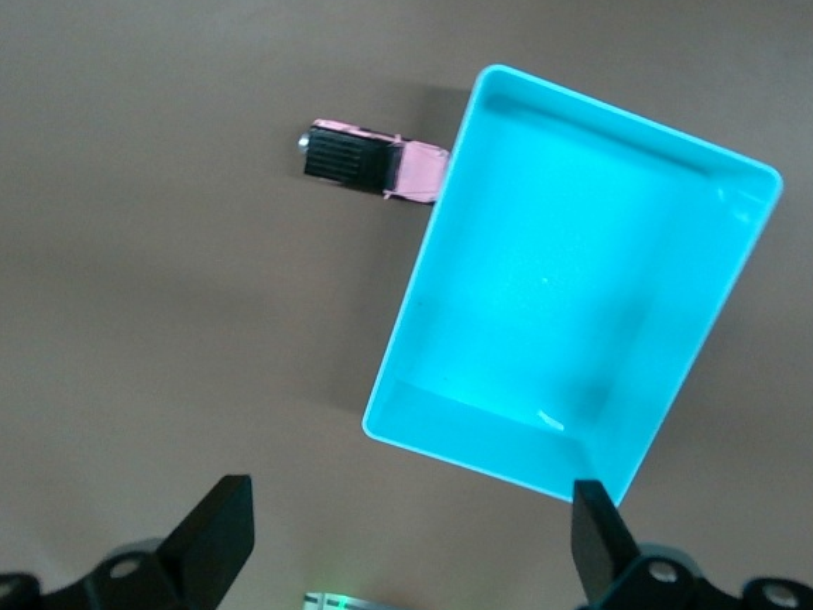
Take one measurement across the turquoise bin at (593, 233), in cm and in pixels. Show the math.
Physical size ~ 25.5 cm
Edges: (422, 246), (703, 340)
Apparent size = sqrt((703 - 422)**2 + (340 - 246)**2) = 296 px
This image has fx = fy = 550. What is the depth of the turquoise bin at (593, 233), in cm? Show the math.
Depth = focal length * physical size / apparent size = 550 * 25.5 / 296 = 47.4 cm
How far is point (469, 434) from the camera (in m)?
0.510
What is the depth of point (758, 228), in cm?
39.1
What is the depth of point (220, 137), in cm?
49.9
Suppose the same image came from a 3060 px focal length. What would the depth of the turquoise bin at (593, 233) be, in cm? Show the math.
Depth = focal length * physical size / apparent size = 3060 * 25.5 / 296 = 263.6 cm
